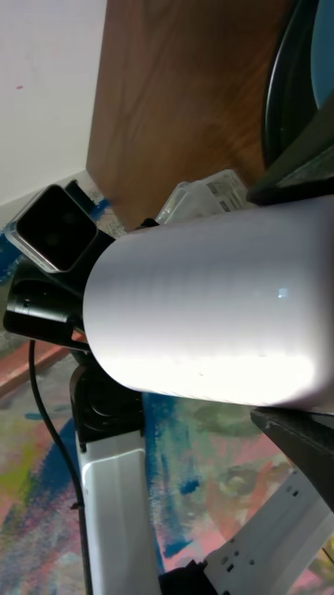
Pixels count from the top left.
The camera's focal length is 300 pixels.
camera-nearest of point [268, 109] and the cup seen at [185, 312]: cup seen at [185, 312]
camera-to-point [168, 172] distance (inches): 24
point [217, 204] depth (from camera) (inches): 17
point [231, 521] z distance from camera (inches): 35
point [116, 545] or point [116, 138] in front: point [116, 545]
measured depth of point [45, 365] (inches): 32
